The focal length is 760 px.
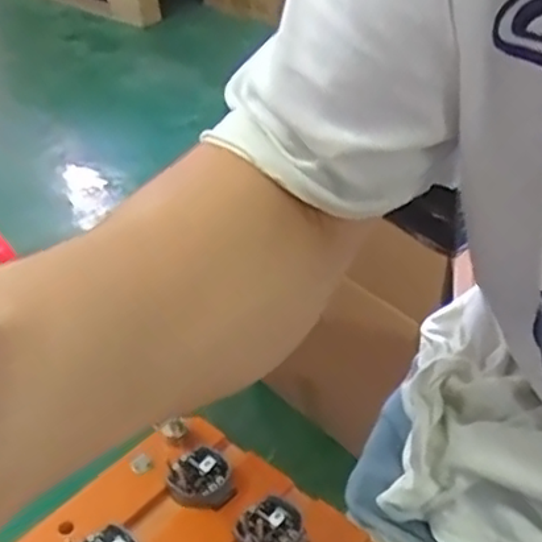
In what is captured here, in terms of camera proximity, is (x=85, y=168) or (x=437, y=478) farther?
(x=85, y=168)

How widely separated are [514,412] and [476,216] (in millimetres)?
136

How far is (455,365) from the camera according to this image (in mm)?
418

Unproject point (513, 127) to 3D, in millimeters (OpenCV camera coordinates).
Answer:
(91, -54, 286)

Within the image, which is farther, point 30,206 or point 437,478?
point 30,206

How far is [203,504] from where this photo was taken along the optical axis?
0.309 metres

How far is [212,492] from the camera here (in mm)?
312

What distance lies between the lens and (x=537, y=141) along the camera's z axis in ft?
0.945

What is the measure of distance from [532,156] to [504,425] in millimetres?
166

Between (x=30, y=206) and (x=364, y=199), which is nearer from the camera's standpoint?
(x=364, y=199)

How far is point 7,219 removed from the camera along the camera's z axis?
1.775 metres

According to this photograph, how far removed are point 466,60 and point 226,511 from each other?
0.197 metres

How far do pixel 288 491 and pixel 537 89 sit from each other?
18.8cm

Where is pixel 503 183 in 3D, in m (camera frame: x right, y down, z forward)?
(0.091, -0.034, 0.297)

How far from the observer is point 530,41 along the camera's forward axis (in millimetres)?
270

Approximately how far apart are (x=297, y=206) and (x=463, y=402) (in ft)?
0.578

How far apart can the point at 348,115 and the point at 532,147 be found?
72mm

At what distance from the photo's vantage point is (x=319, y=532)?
0.983ft

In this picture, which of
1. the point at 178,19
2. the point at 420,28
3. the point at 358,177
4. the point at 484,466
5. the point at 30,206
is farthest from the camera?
the point at 178,19

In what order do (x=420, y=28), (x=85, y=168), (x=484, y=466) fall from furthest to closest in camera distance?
(x=85, y=168), (x=484, y=466), (x=420, y=28)

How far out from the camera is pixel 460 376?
1.361ft

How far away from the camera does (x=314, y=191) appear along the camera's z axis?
0.990ft

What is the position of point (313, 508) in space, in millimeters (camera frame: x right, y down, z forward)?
(17, 98, 309)
